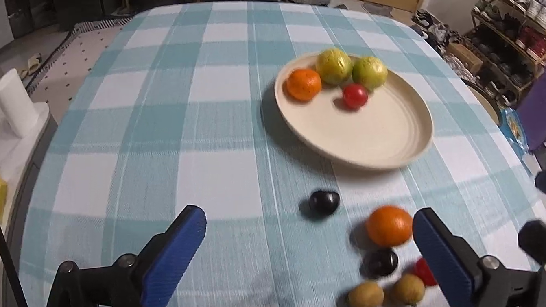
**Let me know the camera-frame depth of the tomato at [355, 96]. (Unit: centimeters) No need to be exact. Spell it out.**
Twenty-nine centimetres

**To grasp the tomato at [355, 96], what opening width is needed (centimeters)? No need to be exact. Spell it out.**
Three centimetres

